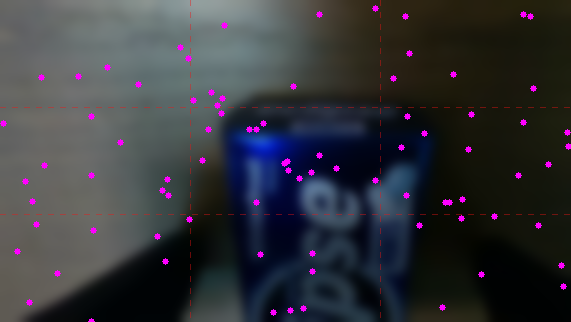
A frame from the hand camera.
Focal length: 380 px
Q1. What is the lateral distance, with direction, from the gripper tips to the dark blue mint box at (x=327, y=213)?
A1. 0.2cm to the left

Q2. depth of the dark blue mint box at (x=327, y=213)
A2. 7.0cm

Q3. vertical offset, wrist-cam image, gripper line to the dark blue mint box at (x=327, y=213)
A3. 2.5cm up

